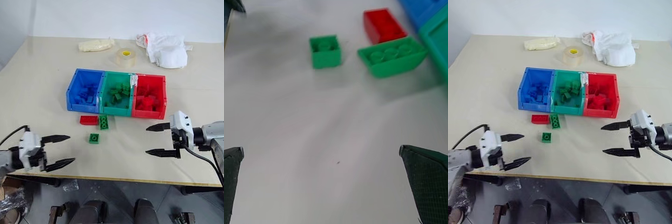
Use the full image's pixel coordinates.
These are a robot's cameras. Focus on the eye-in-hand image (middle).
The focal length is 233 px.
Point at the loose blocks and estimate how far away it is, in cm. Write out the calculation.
Location: (326, 51)
Edge pixels: (324, 36), (327, 67)
Size in pixels = √((327 − 324)² + (67 − 36)²) = 31 px
Real size ≈ 3.3 cm
Distance = focal length × real size ÷ size in pixels = 233 × 3.3 ÷ 31 = 24.8 cm
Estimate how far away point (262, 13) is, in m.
0.345
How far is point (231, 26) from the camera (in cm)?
32.7
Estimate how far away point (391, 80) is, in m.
0.234
